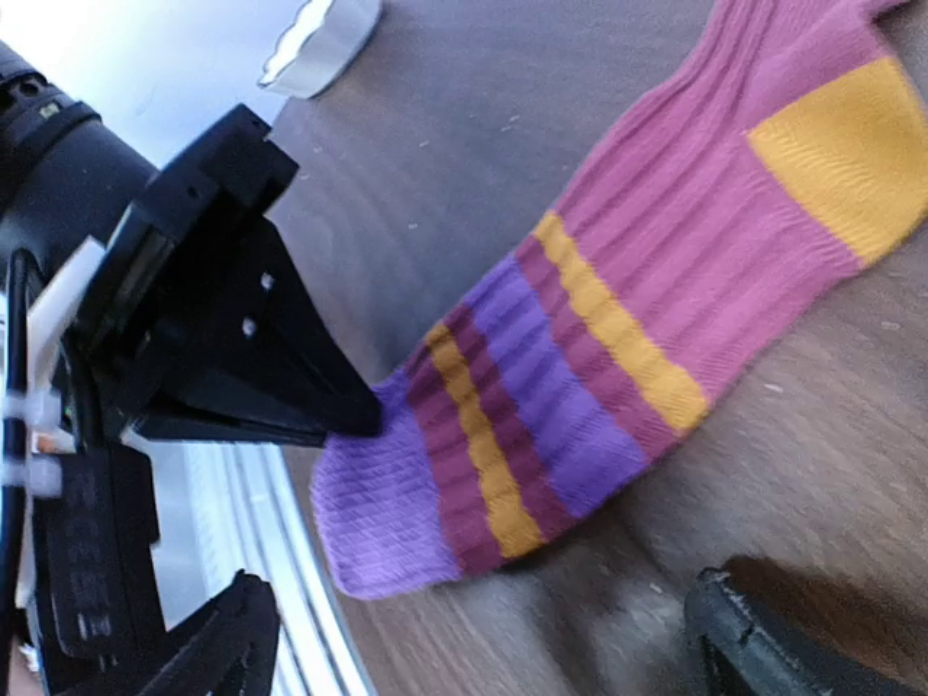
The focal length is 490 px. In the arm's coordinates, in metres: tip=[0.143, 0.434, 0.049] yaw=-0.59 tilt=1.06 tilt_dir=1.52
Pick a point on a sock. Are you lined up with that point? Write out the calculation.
Sock: at (764, 174)
Spot straight below the gripper: (571, 594)
Offset right in the picture ≈ 0.074 m
Offset up in the picture ≈ 0.091 m
Picture right, in the arm's axes = (cos(yaw), sin(yaw)) = (cos(-0.59), sin(-0.59)) = (0.831, -0.556)
Picture up, in the arm's axes = (-sin(yaw), cos(yaw)) = (0.556, 0.831)
Move = offset right * picture right + offset up * picture up = 0.074 * (0.831, -0.556) + 0.091 * (0.556, 0.831) = (0.112, 0.034) m
Goal = tip + move = (0.143, 0.434) + (0.112, 0.034) = (0.255, 0.468) m
Length of the move = sqrt(0.112^2 + 0.034^2) = 0.117 m
Lined up (within 0.02 m)? 0.117 >= 0.02, so no
